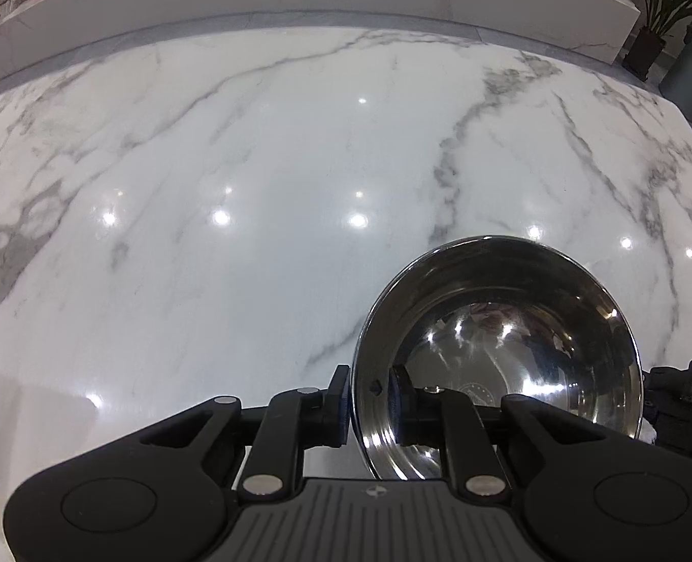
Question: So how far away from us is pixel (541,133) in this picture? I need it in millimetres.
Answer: About 296 mm.

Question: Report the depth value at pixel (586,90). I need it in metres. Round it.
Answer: About 0.34 m.

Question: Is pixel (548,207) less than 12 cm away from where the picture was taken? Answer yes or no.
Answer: No.

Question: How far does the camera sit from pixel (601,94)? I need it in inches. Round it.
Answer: About 13 in.

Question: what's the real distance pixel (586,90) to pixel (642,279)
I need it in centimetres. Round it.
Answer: About 25 cm.

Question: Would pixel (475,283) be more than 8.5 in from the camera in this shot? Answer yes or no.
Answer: No.

